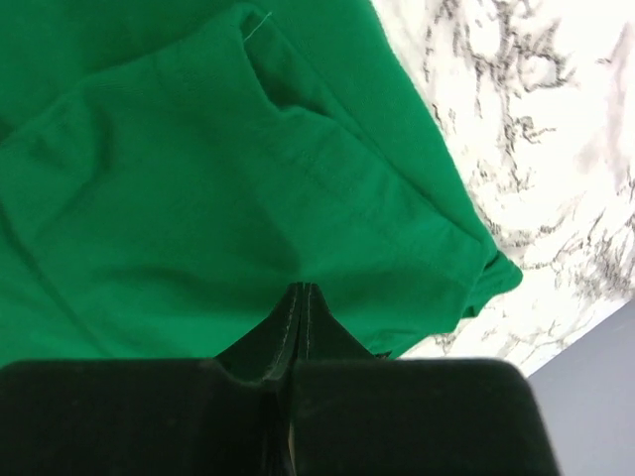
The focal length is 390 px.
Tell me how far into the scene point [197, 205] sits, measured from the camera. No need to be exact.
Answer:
Approximately 13 cm.
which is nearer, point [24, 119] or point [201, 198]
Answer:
Pretty sure it's point [24, 119].
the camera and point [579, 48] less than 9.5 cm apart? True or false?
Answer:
False.
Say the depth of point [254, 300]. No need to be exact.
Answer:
Point [254, 300] sits about 16 cm away.
